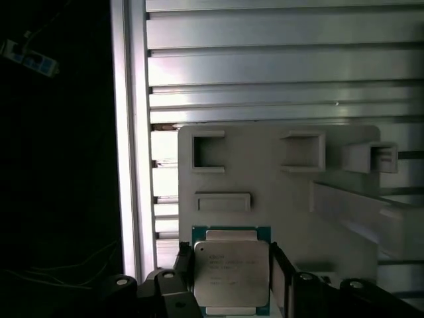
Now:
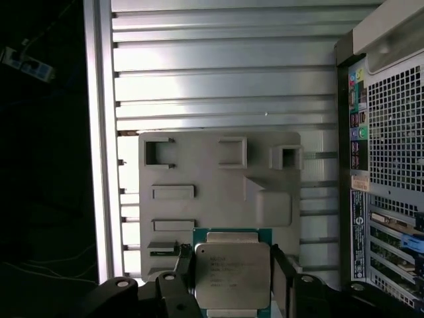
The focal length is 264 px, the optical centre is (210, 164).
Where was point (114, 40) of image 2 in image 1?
[147, 10]
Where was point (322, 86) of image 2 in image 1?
[409, 69]
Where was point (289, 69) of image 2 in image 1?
[365, 48]
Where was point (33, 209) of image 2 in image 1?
[35, 212]
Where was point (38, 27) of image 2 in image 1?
[41, 18]
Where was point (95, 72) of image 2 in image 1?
[123, 50]
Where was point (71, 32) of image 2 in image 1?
[77, 23]
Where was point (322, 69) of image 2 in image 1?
[409, 47]
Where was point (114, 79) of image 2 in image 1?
[147, 58]
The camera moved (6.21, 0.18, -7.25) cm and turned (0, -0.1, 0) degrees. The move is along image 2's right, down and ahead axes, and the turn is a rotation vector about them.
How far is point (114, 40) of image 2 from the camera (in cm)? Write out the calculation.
Same point in image 1: (147, 10)
Lens distortion: small
Without the rotation = (147, 10) rotated by (0, 0.1, 0) degrees = (147, 10)
Shift in x = 147 - 114 = 33 px
Pixels from centre = 147 - 210 = -63 px
Depth = (focal length · move right - pixels from centre · move ahead) / shift = (264 · 6.21 - (-63) · (-7.25)) / 33 = (1639.44 - 456.75) / 33 = 1182.69 / 33 = 35.8 cm
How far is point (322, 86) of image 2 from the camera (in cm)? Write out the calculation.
Same point in image 1: (409, 69)
Lens distortion: small
Without the rotation = (409, 69) rotated by (0, 0.1, 0) degrees = (410, 69)
Shift in x = 410 - 322 = 88 px
Pixels from centre = 410 - 210 = 200 px
Depth = (focal length · move right - pixels from centre · move ahead) / shift = (264 · 6.21 - 200 · (-7.25)) / 88 = (1639.44 - (-1450)) / 88 = 3089.44 / 88 = 35.1 cm
